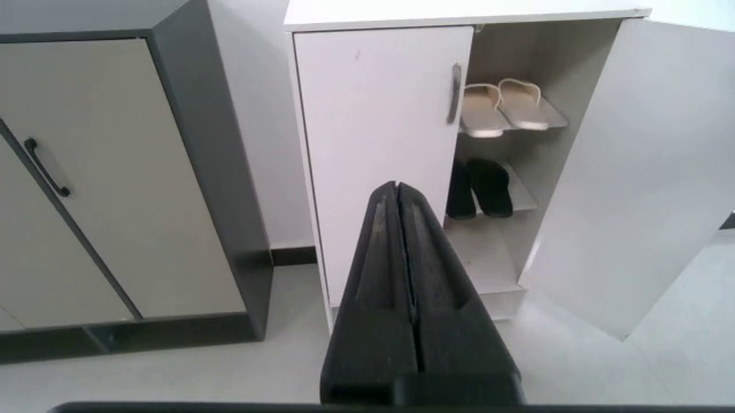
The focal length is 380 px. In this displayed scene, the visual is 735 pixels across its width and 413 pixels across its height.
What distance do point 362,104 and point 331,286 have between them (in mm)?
453

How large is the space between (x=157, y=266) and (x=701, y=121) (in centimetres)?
98.1

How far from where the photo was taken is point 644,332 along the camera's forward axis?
1.026 m

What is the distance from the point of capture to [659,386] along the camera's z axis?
3.068ft

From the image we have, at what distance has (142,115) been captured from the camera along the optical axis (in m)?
0.565

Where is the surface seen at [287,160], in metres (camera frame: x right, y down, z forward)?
(-0.201, -0.128, 0.980)

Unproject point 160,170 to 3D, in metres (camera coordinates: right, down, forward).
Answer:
(-0.341, -0.065, 0.629)

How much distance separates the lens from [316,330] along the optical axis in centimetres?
105.9

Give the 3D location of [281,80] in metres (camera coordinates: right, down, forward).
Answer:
(-0.185, -0.285, 0.840)

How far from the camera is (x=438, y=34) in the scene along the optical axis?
0.525 m

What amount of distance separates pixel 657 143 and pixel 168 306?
102.1 centimetres

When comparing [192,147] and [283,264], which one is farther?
[283,264]

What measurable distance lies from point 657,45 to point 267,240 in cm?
98.7

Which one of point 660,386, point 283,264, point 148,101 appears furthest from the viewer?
point 283,264

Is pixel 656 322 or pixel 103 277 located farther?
pixel 656 322

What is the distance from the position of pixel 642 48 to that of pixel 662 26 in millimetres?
33

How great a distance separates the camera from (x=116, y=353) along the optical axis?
3.340 feet

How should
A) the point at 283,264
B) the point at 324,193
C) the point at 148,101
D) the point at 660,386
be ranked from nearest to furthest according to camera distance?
1. the point at 148,101
2. the point at 324,193
3. the point at 660,386
4. the point at 283,264

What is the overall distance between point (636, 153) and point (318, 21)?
548mm

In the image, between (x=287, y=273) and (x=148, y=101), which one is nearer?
(x=148, y=101)

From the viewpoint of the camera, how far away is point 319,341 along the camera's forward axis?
1.034 m

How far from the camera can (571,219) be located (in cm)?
76.7

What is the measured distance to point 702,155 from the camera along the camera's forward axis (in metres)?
0.567
